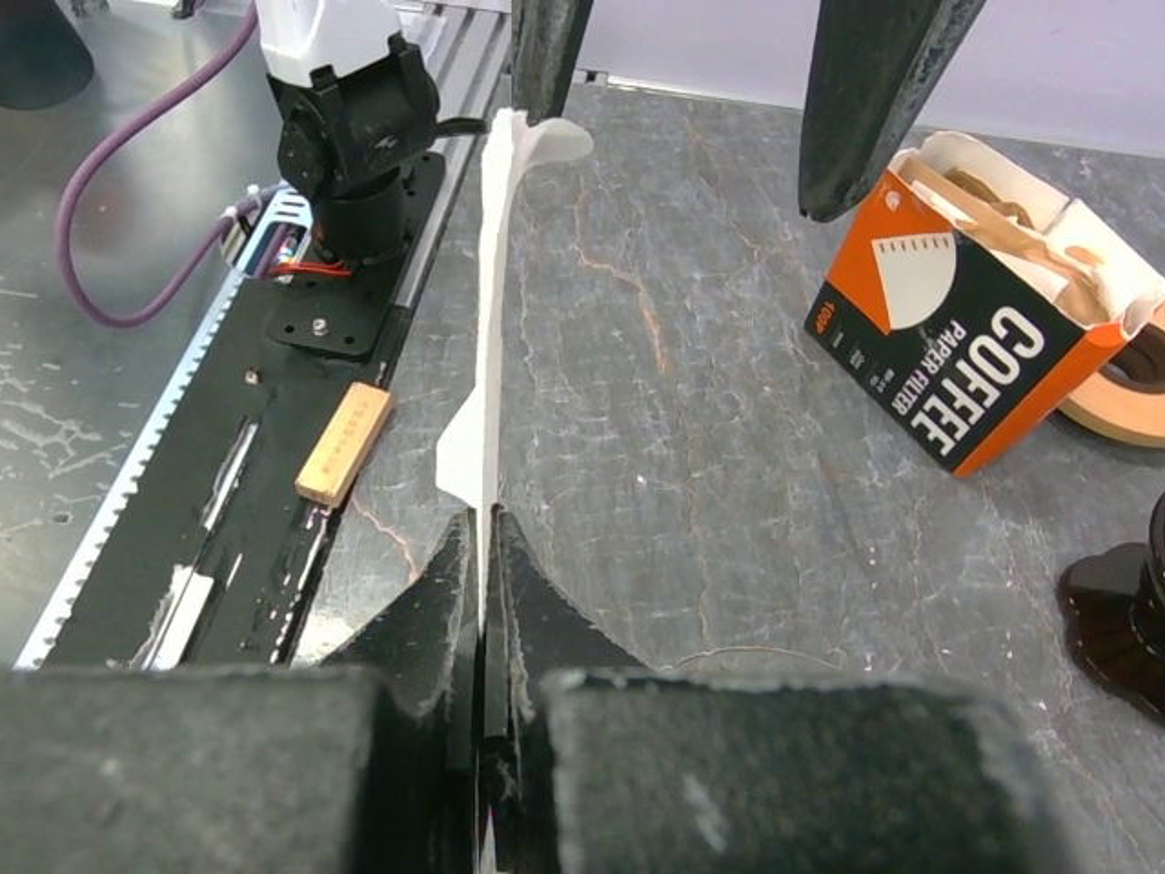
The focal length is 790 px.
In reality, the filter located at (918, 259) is 1.6 in wide.
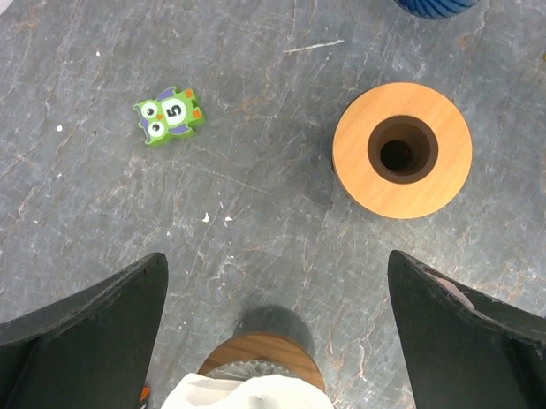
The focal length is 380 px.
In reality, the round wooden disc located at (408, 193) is 4.7 in wide.
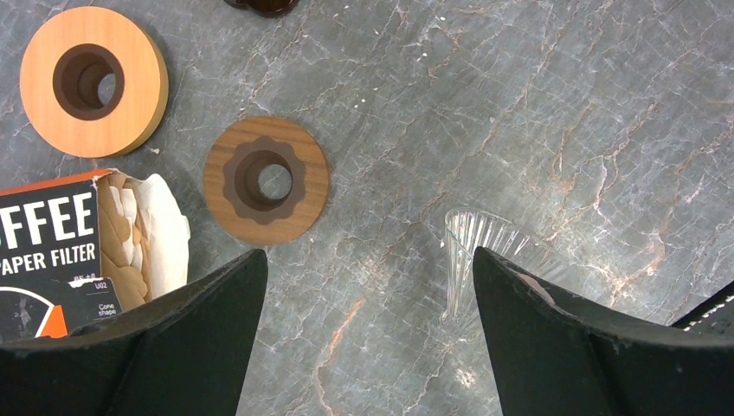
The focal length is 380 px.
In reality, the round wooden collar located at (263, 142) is 3.9 in wide.
